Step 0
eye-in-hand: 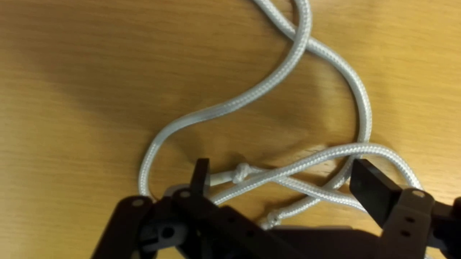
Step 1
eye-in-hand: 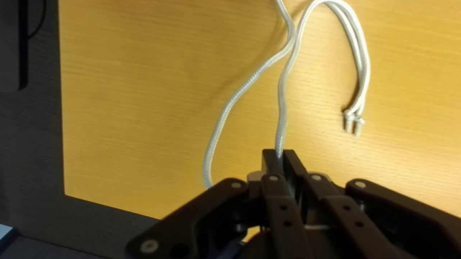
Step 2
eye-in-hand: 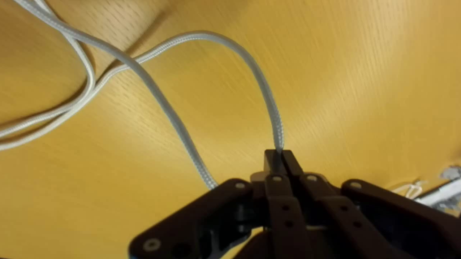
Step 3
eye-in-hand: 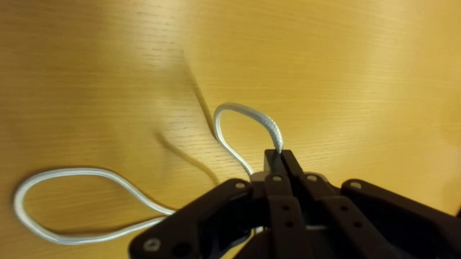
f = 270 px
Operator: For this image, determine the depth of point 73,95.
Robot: 20.6 cm.
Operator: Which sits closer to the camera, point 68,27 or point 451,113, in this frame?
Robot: Point 68,27.
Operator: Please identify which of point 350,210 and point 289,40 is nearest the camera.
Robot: Point 350,210.
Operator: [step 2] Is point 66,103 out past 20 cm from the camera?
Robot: Yes.
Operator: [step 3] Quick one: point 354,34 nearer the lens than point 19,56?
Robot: No.
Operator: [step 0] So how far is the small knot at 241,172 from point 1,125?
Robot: 15.5 cm.
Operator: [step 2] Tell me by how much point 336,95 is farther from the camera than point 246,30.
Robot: 10.9 cm.
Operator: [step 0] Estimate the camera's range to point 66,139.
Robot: 17.1 cm.
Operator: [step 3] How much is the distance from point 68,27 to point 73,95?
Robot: 4.9 cm.
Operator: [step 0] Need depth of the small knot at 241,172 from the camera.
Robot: 16.7 cm.
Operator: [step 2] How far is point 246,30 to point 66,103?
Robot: 19.5 cm.
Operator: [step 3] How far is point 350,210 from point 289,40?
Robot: 21.9 cm.
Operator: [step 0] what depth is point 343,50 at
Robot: 14.3 cm.
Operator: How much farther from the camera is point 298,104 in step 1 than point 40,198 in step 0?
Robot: 12.5 cm.
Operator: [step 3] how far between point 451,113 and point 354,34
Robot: 31.8 cm.
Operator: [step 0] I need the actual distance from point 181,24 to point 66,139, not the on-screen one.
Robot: 10.5 cm.
